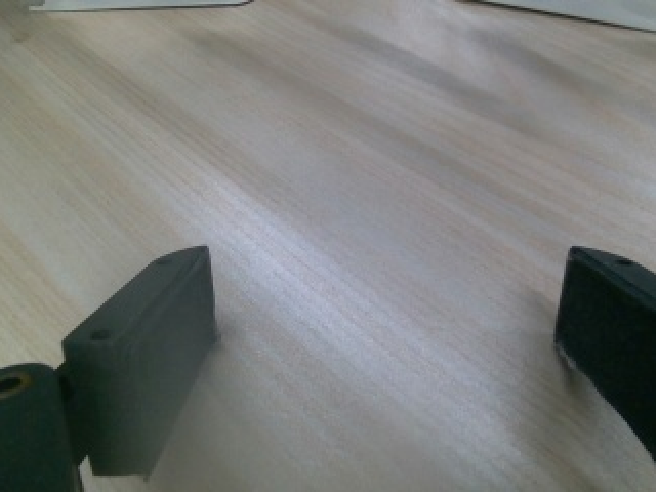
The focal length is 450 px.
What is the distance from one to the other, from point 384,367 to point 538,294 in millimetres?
42

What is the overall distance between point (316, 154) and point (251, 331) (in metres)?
0.055

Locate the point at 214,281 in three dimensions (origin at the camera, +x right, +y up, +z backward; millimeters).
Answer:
(-28, -9, -112)

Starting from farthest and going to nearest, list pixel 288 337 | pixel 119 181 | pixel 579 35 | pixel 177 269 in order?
pixel 579 35 → pixel 119 181 → pixel 288 337 → pixel 177 269

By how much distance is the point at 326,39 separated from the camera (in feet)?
0.507

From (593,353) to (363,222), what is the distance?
0.061m

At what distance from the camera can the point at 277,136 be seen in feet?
0.440

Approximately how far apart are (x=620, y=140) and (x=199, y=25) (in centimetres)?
14.5

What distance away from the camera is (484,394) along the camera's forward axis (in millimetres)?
96

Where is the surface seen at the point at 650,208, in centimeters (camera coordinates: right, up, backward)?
(8.8, 1.0, -11.7)

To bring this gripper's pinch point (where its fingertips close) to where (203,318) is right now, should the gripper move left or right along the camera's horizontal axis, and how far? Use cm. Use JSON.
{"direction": "left", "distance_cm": 3.8}

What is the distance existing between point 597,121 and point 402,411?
106mm

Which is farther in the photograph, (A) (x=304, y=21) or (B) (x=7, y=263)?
(A) (x=304, y=21)

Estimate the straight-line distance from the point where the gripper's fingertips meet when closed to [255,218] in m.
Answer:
0.037

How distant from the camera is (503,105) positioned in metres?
0.137

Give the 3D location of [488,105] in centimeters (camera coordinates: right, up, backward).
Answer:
(5.0, 4.4, -13.7)

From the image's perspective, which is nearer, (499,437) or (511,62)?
(499,437)

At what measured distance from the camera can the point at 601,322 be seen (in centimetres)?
7.5

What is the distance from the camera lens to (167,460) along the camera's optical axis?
0.093 m

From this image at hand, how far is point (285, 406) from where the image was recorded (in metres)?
0.097

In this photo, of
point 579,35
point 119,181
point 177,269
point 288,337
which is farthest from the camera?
point 579,35

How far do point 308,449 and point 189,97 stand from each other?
0.363ft

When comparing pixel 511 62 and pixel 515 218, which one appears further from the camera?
pixel 511 62

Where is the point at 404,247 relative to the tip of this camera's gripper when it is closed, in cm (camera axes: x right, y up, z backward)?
(0.6, 0.6, -0.3)

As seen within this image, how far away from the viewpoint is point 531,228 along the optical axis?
115mm

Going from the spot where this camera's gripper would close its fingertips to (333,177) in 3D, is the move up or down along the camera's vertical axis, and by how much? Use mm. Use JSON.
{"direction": "up", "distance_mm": 26}

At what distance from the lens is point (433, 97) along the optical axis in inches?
5.50
